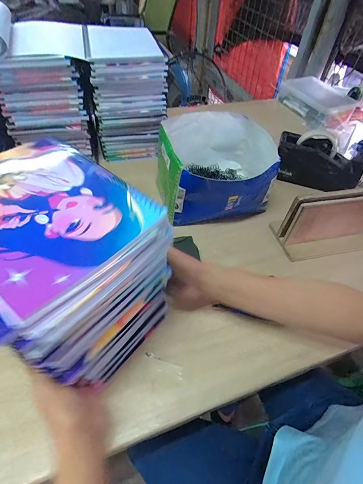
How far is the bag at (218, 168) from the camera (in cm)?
55.8
